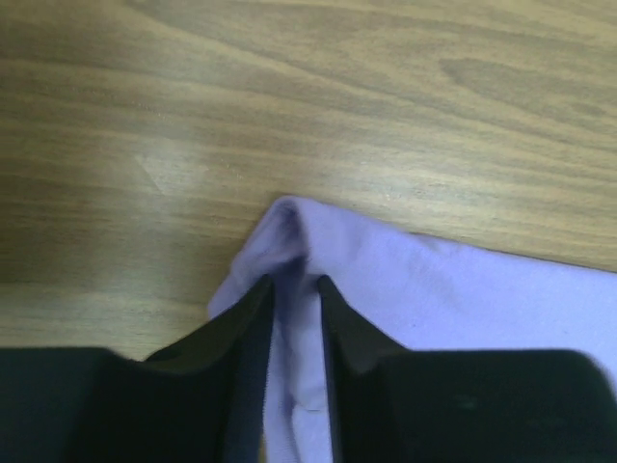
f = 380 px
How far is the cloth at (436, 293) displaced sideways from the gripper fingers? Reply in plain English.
That's 64 mm right.
